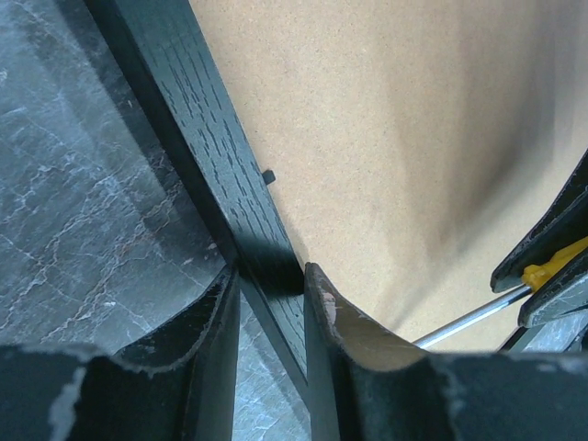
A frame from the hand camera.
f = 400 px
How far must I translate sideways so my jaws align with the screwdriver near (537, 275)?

122 mm right or so.

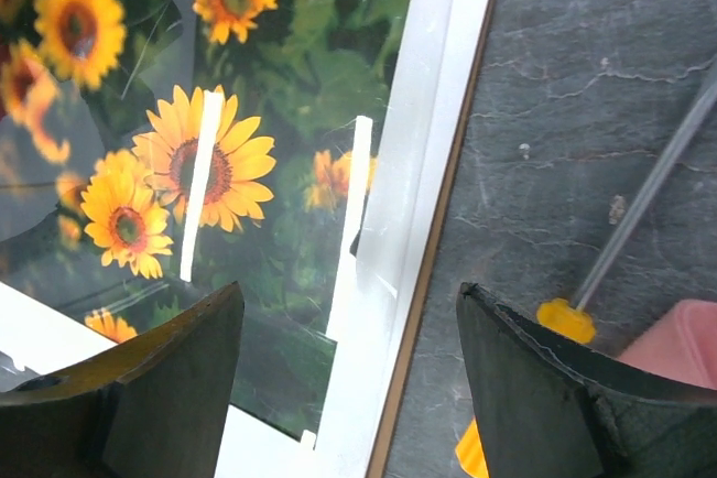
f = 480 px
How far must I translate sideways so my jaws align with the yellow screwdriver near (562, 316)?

64 mm right or so.

